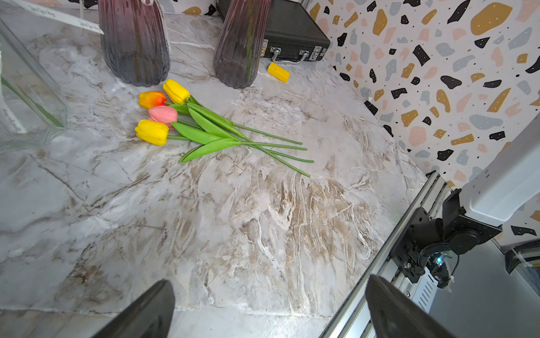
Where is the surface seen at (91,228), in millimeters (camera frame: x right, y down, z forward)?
(-222, 70, 249)

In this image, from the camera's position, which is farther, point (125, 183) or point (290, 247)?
point (290, 247)

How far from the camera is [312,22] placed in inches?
25.99

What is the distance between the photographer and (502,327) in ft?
1.484

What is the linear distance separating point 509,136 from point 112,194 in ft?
2.920

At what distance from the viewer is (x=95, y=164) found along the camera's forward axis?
28.4 cm

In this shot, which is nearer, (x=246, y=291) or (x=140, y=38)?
(x=246, y=291)

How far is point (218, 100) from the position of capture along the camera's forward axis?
43.3 cm

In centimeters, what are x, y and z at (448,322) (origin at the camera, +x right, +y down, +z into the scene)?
(36.2, 29.1, 39.8)

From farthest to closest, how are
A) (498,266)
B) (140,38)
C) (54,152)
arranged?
(498,266), (140,38), (54,152)

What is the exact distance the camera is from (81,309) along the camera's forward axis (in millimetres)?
213

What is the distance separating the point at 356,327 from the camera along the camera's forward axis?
1.060 feet

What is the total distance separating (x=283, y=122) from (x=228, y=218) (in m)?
0.260

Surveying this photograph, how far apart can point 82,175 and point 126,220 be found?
0.083m

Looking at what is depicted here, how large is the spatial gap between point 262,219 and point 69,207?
10.20 inches

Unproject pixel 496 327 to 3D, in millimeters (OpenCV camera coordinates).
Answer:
(515, 336, 445)

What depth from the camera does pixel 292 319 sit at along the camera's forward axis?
291 millimetres

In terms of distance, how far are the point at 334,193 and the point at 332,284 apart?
6.73 inches

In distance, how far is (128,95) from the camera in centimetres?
35.4

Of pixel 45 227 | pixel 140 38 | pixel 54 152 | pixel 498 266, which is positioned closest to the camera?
pixel 45 227

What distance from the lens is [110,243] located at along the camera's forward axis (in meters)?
0.250

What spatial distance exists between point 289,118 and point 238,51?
0.177 metres

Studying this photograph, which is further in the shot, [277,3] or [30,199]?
[277,3]
